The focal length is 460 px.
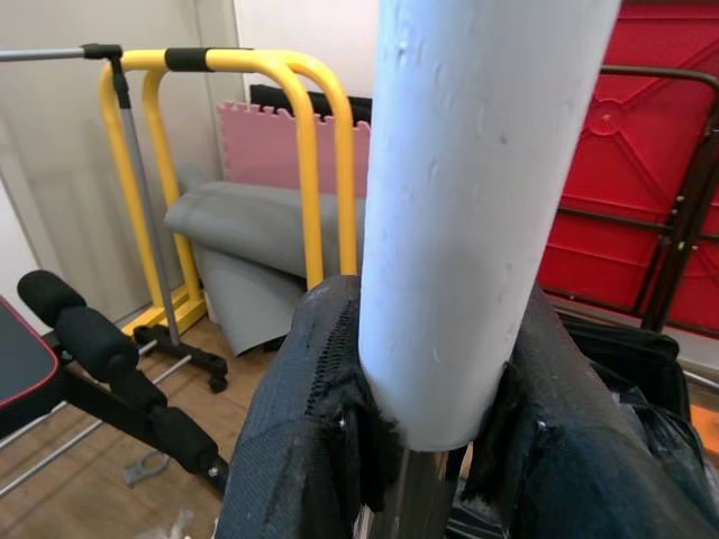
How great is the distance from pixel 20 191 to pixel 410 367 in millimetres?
1195

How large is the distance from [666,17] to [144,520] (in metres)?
1.29

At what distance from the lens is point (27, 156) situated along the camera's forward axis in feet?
3.21

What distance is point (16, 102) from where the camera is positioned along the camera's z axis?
92.6cm

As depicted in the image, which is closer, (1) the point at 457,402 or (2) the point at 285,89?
(1) the point at 457,402

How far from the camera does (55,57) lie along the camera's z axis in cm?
78.3

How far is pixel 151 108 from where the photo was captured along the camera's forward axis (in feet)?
3.48

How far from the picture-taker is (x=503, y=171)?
5.9 centimetres

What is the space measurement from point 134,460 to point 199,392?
211mm

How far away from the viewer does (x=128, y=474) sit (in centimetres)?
90.7

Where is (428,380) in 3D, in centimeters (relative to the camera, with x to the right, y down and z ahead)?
(0.9, 1.6, 6.1)

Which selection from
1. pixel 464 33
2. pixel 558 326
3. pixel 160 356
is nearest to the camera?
pixel 464 33

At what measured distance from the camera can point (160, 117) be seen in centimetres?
108.5

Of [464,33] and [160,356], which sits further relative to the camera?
[160,356]

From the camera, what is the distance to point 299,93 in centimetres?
84.6

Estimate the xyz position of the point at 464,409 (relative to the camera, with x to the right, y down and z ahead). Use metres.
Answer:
(0.015, 0.021, 0.064)

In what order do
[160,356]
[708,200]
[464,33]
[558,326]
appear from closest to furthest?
[464,33], [558,326], [708,200], [160,356]

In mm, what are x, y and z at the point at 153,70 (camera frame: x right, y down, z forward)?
(-450, -422, 985)

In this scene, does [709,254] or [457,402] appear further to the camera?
[709,254]

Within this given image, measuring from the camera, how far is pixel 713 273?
2.837 ft

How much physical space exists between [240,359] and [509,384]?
1.22 meters

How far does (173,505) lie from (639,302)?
1008mm

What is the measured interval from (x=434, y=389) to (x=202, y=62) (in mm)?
994
